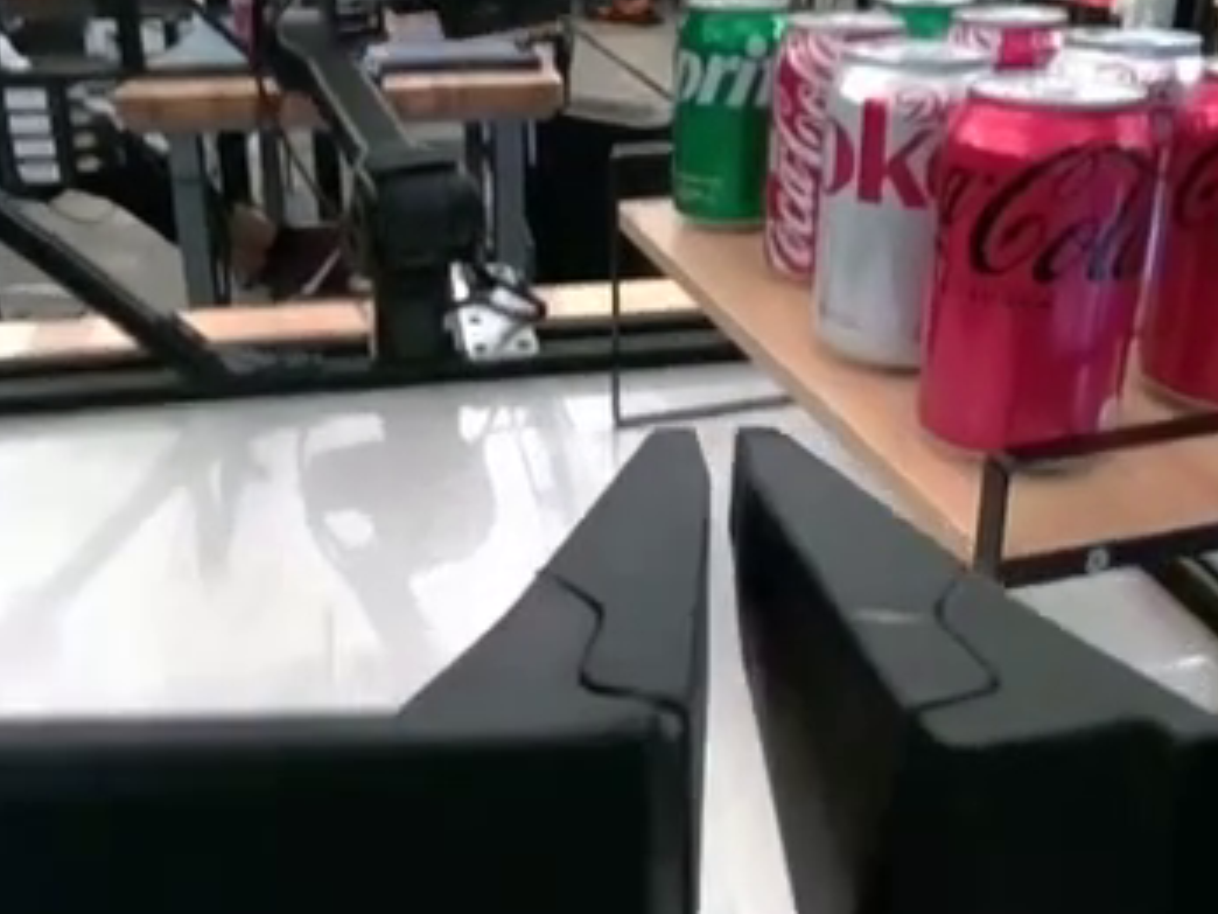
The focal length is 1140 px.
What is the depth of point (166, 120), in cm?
212.4
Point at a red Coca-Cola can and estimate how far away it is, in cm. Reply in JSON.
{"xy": [1044, 183], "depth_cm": 33.5}
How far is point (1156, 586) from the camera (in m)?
0.568
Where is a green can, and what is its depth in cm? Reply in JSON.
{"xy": [929, 8], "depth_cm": 58.9}
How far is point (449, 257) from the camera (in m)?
0.779
